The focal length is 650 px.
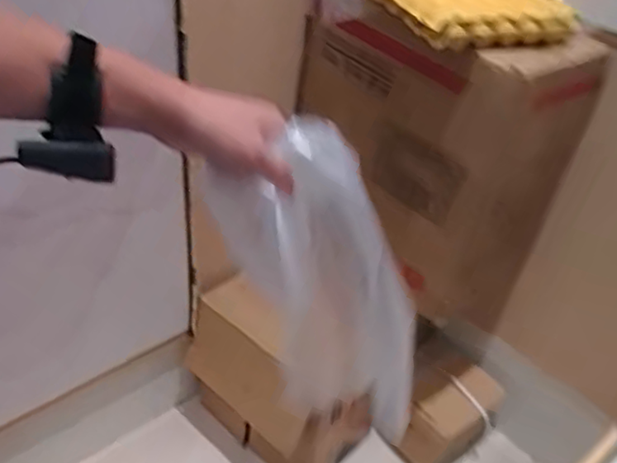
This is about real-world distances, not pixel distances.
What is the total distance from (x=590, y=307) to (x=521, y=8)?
0.70 meters

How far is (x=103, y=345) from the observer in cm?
134.5

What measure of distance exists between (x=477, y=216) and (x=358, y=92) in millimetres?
361

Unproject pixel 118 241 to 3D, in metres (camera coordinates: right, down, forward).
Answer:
(-0.356, 0.020, 1.224)

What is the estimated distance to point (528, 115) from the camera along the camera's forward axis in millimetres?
1105

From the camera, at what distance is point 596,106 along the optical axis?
1105mm

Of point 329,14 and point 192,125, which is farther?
point 329,14

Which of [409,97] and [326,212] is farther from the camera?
[409,97]

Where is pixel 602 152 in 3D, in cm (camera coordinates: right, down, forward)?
(53.0, -14.1, 117.2)

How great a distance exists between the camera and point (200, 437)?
1584 mm

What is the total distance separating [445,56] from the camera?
3.556ft

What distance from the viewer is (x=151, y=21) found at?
108.9 cm

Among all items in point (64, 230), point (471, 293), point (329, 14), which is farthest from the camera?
point (471, 293)

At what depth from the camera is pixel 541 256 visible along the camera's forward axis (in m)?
1.42

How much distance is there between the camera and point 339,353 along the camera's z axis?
627mm

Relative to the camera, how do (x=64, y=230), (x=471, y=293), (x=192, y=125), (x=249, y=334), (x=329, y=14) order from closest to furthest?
1. (x=192, y=125)
2. (x=64, y=230)
3. (x=329, y=14)
4. (x=249, y=334)
5. (x=471, y=293)

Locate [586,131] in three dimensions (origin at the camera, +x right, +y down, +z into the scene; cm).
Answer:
(48.7, -17.3, 114.1)

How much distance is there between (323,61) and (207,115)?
2.720ft

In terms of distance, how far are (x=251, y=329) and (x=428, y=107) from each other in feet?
1.91

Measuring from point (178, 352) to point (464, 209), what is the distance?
749 mm

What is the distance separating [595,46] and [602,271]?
48.7 cm

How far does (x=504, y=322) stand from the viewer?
152.6 cm
